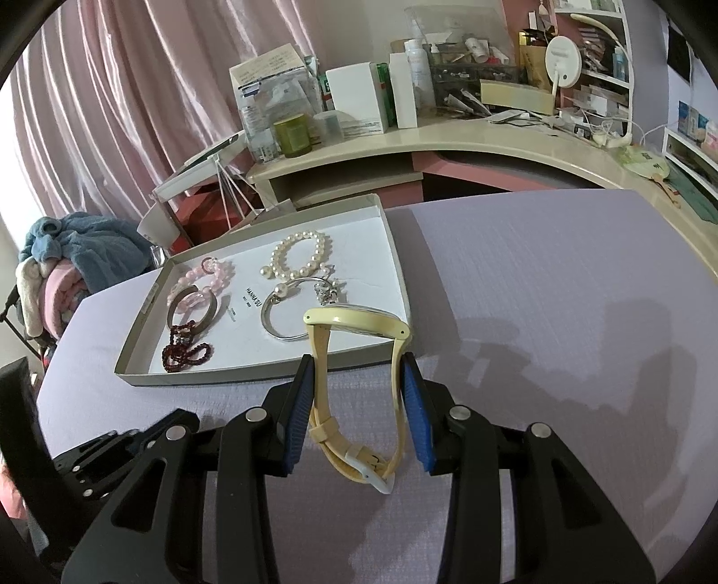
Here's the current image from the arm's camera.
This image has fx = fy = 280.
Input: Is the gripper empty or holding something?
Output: It is holding a pale yellow band-shaped item between its jaws.
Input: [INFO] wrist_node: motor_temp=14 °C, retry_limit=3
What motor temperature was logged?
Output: The logged motor temperature was 14 °C.
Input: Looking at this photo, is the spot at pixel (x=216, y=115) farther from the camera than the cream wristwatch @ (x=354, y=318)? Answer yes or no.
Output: yes
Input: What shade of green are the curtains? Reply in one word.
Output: Pink.
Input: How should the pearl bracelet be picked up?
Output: Lift it gently by the beads without pulling, so its string isn't strained.
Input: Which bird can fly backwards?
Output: The hummingbird.
